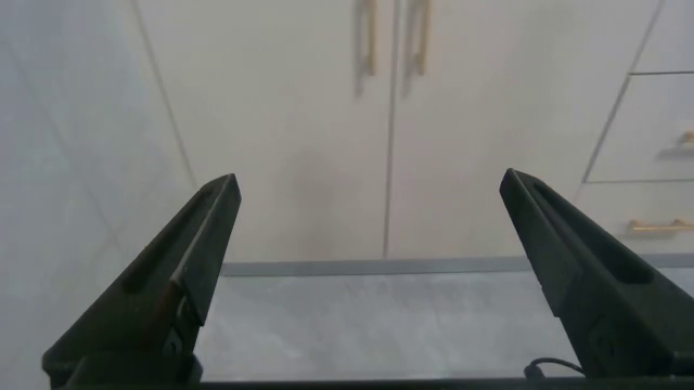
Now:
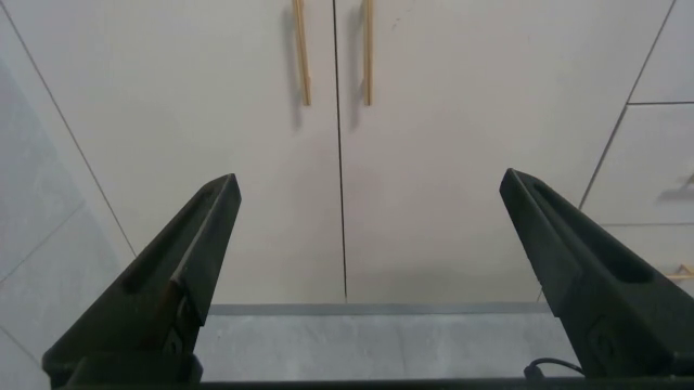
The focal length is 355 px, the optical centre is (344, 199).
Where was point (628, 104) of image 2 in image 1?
[631, 74]
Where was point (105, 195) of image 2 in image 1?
[186, 158]
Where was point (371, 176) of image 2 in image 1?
[417, 138]
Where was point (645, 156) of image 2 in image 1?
[647, 119]
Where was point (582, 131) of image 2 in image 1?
[595, 97]
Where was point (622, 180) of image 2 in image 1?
[627, 140]
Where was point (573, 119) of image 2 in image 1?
[587, 86]
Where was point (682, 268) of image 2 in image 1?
[677, 221]
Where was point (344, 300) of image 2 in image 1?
[384, 255]
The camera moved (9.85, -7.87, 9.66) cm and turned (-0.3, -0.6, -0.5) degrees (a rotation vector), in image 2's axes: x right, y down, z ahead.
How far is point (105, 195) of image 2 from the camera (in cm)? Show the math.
Same point in image 1: (186, 158)
Lens distortion: small
With the camera's turn undone = (186, 158) rotated by (0.3, 0.6, 0.5) degrees = (191, 155)
Disparity in x = 191 - 105 = 86 px
Pixels from centre = 191 - 344 = -153 px
Depth = (focal length × move right - pixels from centre × move ahead) / disparity = (355 × 9.85 - (-153) × 9.66) / 86 = (3496.75 - (-1477.98)) / 86 = 4974.73 / 86 = 57.8 cm
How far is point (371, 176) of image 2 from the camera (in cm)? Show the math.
Same point in image 1: (417, 138)
Lens distortion: small
With the camera's turn undone = (417, 138) rotated by (0.3, 0.6, 0.5) degrees = (421, 137)
Disparity in x = 421 - 371 = 50 px
Pixels from centre = 421 - 344 = 77 px
Depth = (focal length × move right - pixels from centre × move ahead) / disparity = (355 × 9.85 - 77 × 9.66) / 50 = (3496.75 - 743.82) / 50 = 2752.93 / 50 = 55.1 cm
